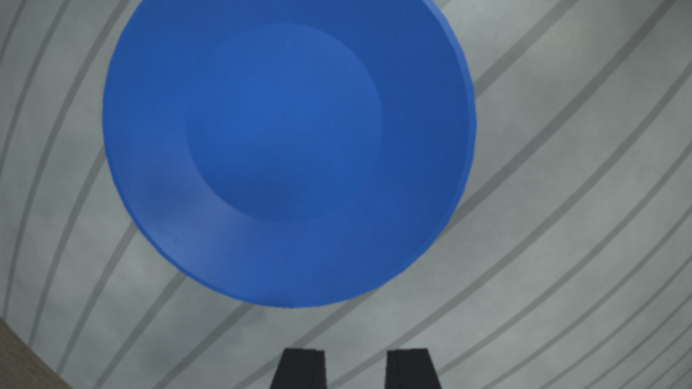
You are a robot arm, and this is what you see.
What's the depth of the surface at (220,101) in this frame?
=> 15.1 cm.
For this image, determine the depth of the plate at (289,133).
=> 15.4 cm.
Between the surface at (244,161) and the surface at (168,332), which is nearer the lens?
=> The surface at (244,161).
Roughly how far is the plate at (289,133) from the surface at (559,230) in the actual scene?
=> 14.3 cm.
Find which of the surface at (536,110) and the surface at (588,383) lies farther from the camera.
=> The surface at (588,383).
